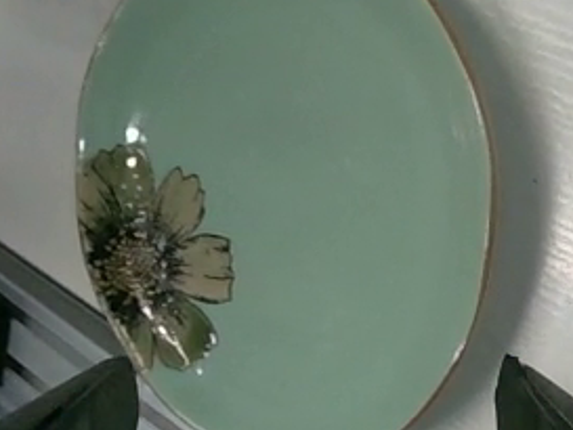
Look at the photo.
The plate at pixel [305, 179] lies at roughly 30.6cm from the camera.
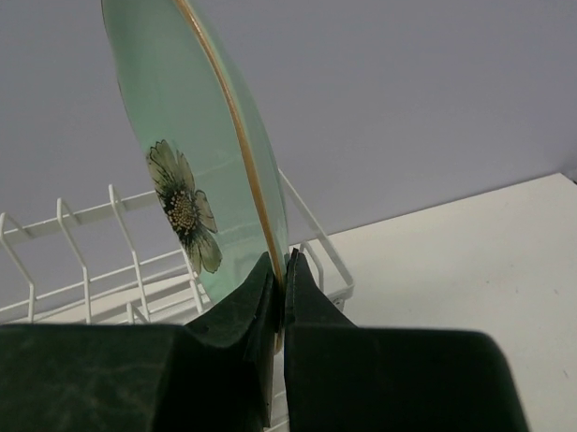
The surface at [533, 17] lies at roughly 43.4cm from the camera.
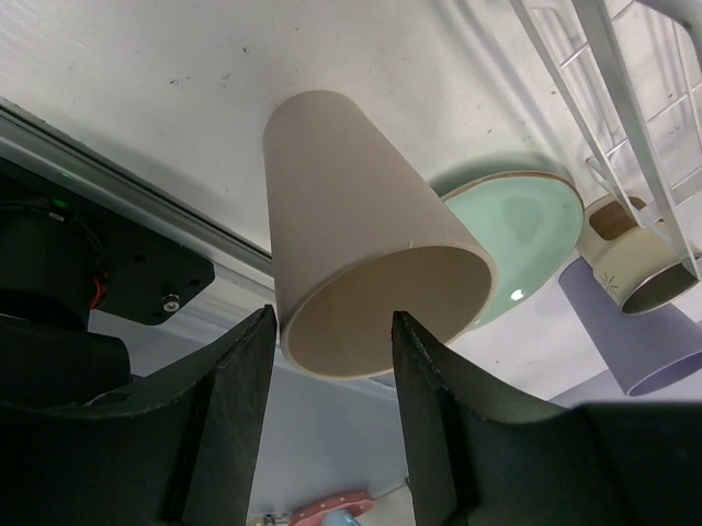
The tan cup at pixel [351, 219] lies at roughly 14.4cm from the camera.
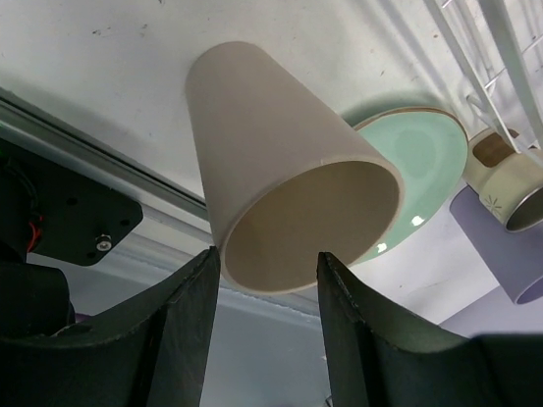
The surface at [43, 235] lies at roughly 27.0cm from the camera.
